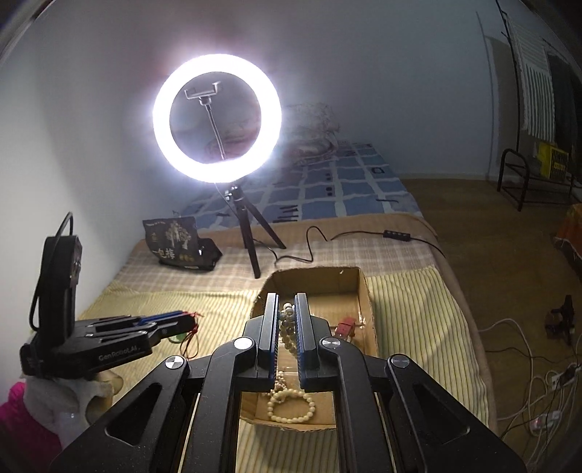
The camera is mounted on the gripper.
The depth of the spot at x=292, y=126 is 40 in.
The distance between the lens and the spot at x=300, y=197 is 33 in.
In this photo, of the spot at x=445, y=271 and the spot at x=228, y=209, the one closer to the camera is the spot at x=445, y=271.
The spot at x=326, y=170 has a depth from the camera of 41 in.
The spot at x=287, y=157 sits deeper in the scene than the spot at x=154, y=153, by 13 in.
